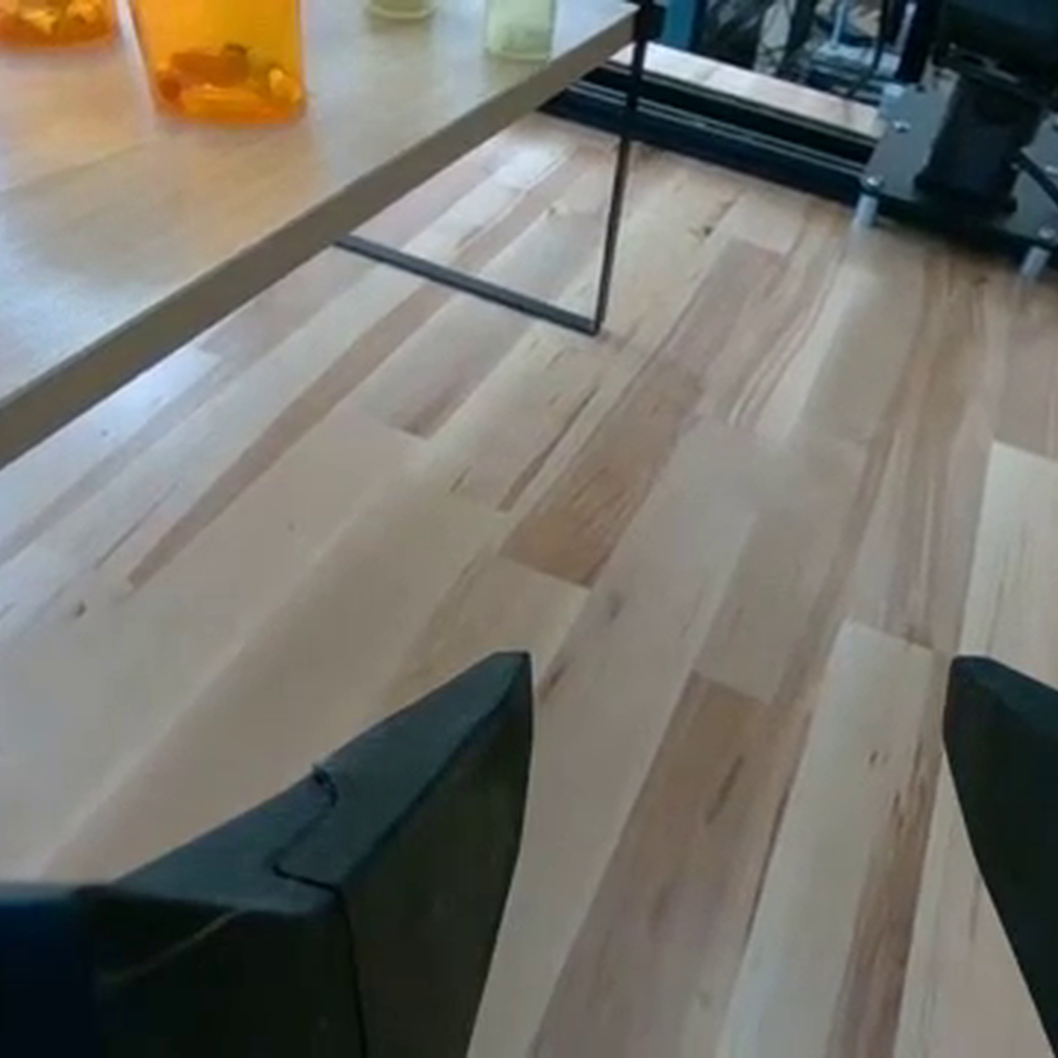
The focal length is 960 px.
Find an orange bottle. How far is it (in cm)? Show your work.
Position in the image: (224, 45)
Edges: (145, 61), (301, 61)
Span in pixels = 301 - 145 = 156 px
Real span ≈ 3.7 cm
Depth = focal length · real span / span in pixels = 960 · 3.7 / 156 = 22.8 cm
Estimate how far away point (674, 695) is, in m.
0.321
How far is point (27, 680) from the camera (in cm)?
28.5
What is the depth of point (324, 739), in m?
0.288
